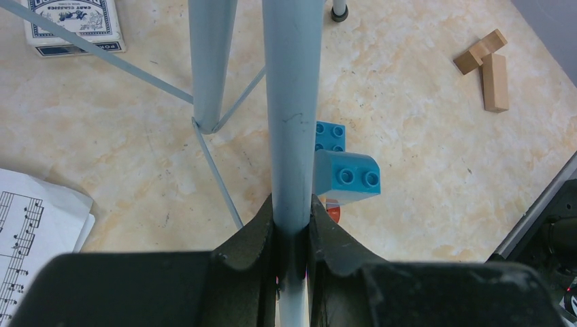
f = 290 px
Question: I'm trying to tell which is farther from the camera, pixel [370, 107] or pixel [293, 38].
Answer: pixel [370, 107]

Question: what is distance of pixel [485, 74] to the camera
In m, please. Number only.
Answer: 0.387

Question: Guess how far pixel [367, 196] is from the lens. In m, please. Number only.
Answer: 0.177

Question: Which one is farther, camera-wise: pixel [440, 152] or pixel [260, 253]?
Answer: pixel [440, 152]

Question: What's the z-distance of pixel [483, 37] from the camera, in m? Number only.
Answer: 0.420

Question: Can you estimate how far pixel [370, 107] is from pixel [293, 38], in m? Number only.
Answer: 0.284

